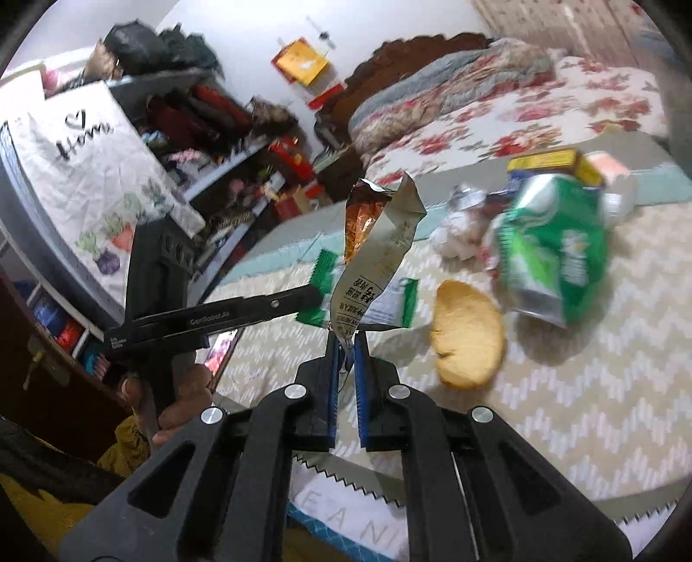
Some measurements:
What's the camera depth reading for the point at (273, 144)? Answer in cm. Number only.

191

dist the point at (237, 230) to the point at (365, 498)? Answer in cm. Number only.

146

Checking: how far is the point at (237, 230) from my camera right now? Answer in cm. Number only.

140

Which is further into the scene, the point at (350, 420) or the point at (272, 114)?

point at (272, 114)

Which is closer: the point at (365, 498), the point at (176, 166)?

point at (365, 498)

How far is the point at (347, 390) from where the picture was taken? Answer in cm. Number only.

23

